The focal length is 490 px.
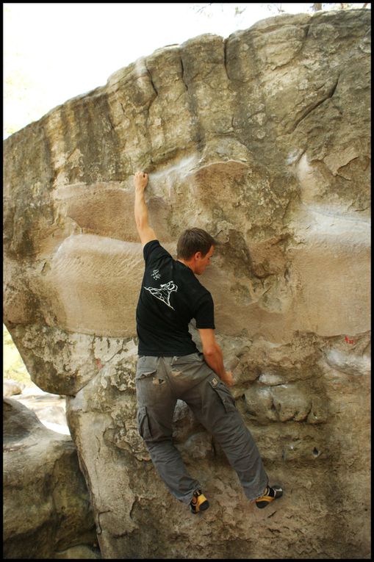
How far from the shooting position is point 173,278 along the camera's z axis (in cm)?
225

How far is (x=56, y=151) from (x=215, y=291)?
1.28m

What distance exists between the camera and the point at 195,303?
2217 millimetres

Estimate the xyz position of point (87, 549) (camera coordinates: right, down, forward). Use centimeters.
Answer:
(-58, 158, 287)

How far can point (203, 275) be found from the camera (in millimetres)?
2607

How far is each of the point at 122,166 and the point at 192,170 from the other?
47cm

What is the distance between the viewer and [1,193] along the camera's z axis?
3.14 metres

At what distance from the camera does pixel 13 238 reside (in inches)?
122

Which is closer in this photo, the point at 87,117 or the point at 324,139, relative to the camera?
the point at 324,139

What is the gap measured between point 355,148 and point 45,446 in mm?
2481

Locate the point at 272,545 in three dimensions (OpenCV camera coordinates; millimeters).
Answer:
(433, 1333, 2465)

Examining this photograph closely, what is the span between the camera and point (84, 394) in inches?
114

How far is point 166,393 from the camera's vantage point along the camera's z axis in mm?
2240

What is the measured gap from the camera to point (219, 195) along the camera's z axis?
8.19ft

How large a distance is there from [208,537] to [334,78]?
7.87 ft

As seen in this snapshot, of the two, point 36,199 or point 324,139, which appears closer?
point 324,139

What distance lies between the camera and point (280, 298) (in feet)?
8.15

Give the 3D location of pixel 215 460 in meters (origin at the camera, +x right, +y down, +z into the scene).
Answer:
(0.15, 0.94, 2.55)

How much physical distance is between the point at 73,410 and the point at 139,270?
93cm

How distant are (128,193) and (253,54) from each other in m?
0.97
